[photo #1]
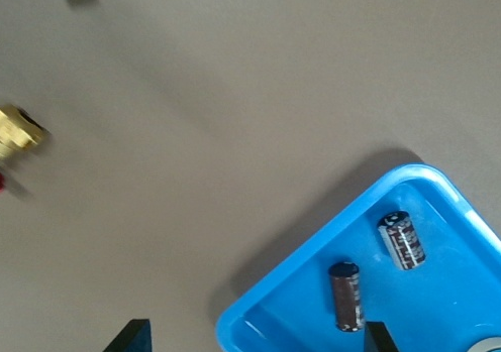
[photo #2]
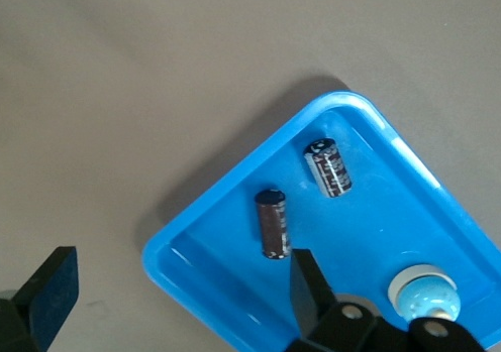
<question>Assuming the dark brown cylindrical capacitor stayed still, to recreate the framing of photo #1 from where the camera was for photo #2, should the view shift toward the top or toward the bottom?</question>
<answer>Toward the top</answer>
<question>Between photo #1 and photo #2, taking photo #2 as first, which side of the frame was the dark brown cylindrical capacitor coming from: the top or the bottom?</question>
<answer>The top</answer>
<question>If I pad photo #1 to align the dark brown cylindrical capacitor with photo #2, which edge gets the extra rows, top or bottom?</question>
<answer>Bottom</answer>
